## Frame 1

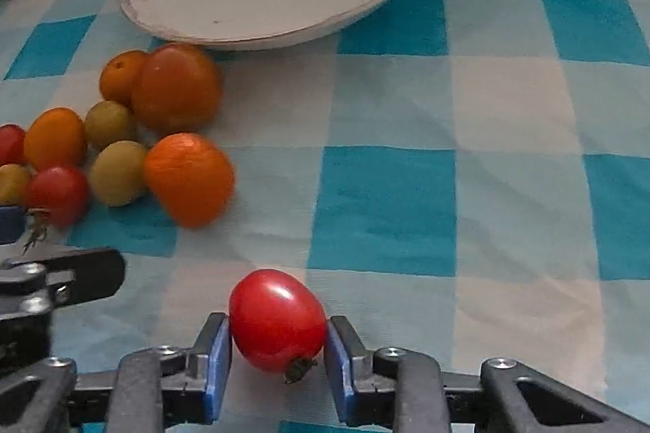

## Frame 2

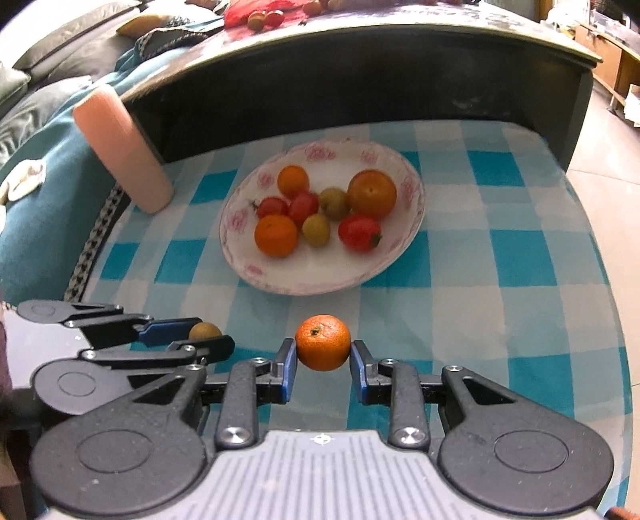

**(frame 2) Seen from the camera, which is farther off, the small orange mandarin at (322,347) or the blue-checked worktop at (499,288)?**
Of the pair the small orange mandarin at (322,347) and the blue-checked worktop at (499,288), the one farther out is the blue-checked worktop.

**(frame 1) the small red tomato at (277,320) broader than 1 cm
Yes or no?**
Yes

